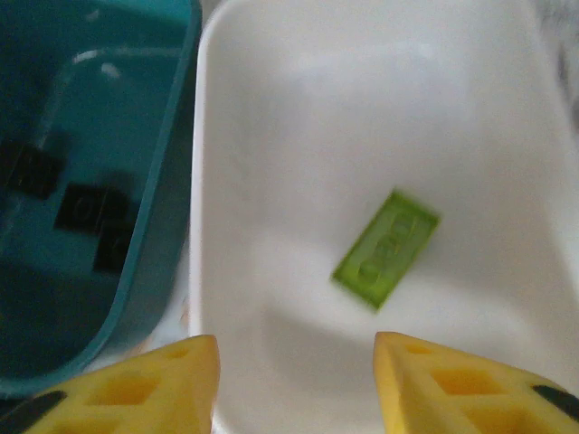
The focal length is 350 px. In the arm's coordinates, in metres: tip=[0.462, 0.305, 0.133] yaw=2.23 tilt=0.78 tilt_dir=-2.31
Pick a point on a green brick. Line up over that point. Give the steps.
Green brick: at (403, 225)
Going straight down, the gripper lands at: (329, 343)
Error right in the picture ≈ 0.044 m
Error up in the picture ≈ 0.061 m
Picture right, in the arm's axes = (cos(yaw), sin(yaw)) = (cos(2.23), sin(2.23)) = (-0.612, 0.790)
Picture up, in the arm's axes = (-sin(yaw), cos(yaw)) = (-0.790, -0.612)
Move = error right × picture right + error up × picture up = 0.044 × (-0.612, 0.790) + 0.061 × (-0.790, -0.612) = (-0.075, -0.003) m
New position = tip + move = (0.462, 0.305) + (-0.075, -0.003) = (0.387, 0.302) m
Distance to move = √((-0.075)² + (-0.003)²) = 0.075 m
Lined up before the move (within 0.02 m)? 0.075 ≥ 0.02, so no
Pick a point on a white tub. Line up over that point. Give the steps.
White tub: at (335, 103)
Going straight down, the gripper lands at: (329, 343)
Error right in the picture ≈ 0.012 m
Error up in the picture ≈ 0.150 m
Picture right, in the arm's axes = (cos(yaw), sin(yaw)) = (cos(2.23), sin(2.23)) = (-0.612, 0.790)
Picture up, in the arm's axes = (-sin(yaw), cos(yaw)) = (-0.790, -0.612)
Move = error right × picture right + error up × picture up = 0.012 × (-0.612, 0.790) + 0.150 × (-0.790, -0.612) = (-0.126, -0.082) m
New position = tip + move = (0.462, 0.305) + (-0.126, -0.082) = (0.336, 0.223) m
Distance to move = √((-0.126)² + (-0.082)²) = 0.150 m
Lined up before the move (within 0.02 m)? 0.150 ≥ 0.02, so no
